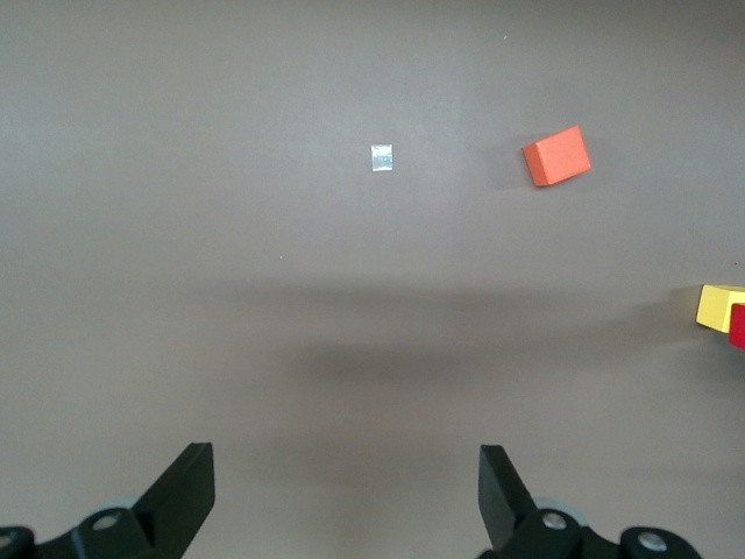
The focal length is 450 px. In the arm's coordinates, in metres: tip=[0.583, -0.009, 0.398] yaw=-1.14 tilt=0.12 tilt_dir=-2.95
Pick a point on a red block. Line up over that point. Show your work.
Red block: pixel (557, 157)
Going straight down, the gripper lands at: (376, 270)
Error right in the picture ≈ 0.203 m
Error up in the picture ≈ 0.127 m
Picture right, in the arm's axes = (cos(yaw), sin(yaw)) = (cos(-1.14), sin(-1.14)) = (0.418, -0.909)
Picture up, in the arm's axes = (-sin(yaw), cos(yaw)) = (0.909, 0.418)
Move = error right × picture right + error up × picture up = 0.203 × (0.418, -0.909) + 0.127 × (0.909, 0.418) = (0.200, -0.131) m
Target = tip + move = (0.583, -0.009) + (0.200, -0.131) = (0.783, -0.140) m
Distance to move = √(0.200² + (-0.131)²) = 0.239 m
Lined up before moving (within 0.02 m)? 0.239 ≥ 0.02, so no
